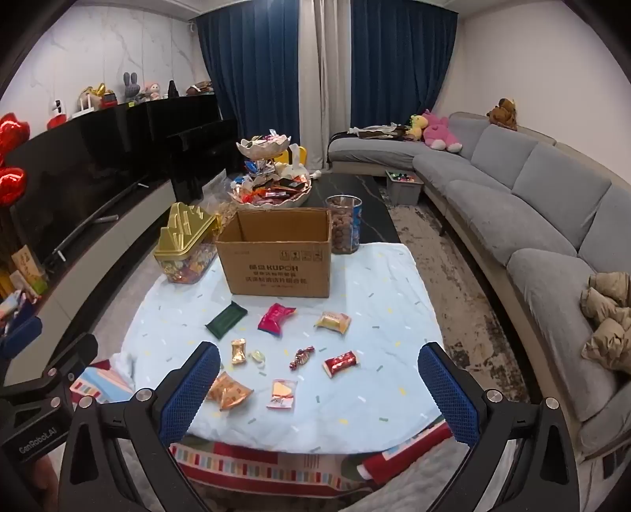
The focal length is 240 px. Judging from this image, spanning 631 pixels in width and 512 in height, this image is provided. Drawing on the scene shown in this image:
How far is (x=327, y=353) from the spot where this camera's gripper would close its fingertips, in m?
0.32

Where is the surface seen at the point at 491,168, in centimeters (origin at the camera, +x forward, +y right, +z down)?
(143.3, 136.1, -80.8)

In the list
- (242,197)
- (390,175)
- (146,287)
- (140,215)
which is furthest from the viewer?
(390,175)

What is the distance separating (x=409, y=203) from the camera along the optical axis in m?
1.83

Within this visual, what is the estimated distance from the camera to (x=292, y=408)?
0.34 metres

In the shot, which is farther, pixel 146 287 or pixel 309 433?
pixel 146 287

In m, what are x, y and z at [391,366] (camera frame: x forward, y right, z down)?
(0.398, 0.128, 0.171)

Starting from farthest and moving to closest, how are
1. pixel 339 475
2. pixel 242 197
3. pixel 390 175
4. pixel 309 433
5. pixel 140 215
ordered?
pixel 390 175 > pixel 140 215 > pixel 242 197 > pixel 339 475 > pixel 309 433

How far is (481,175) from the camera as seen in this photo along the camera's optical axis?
139.4cm

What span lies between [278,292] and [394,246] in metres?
0.37

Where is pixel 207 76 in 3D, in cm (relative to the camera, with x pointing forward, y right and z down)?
(199.7, -134.9, -235.7)

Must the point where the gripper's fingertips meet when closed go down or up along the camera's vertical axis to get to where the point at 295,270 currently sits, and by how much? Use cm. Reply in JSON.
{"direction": "up", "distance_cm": 3.7}

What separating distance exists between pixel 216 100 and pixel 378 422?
324.8 centimetres

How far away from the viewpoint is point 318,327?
1.570 feet

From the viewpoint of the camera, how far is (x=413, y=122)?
2.15 m

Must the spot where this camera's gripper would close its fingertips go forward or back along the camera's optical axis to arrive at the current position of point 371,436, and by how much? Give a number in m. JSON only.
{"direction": "forward", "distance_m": 0.172}

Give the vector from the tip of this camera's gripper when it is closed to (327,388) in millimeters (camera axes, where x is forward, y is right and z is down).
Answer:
(244, 14, 160)

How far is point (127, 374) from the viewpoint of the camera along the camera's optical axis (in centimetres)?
34.5

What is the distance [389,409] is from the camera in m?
0.34

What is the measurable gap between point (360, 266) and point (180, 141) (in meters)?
1.72

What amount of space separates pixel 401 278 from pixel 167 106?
2.26 metres

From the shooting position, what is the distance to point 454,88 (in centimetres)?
195.5

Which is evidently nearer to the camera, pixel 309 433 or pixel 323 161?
pixel 309 433

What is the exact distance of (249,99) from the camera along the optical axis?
215.2 centimetres

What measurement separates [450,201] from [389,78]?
6.421ft

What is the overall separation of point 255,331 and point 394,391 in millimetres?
290
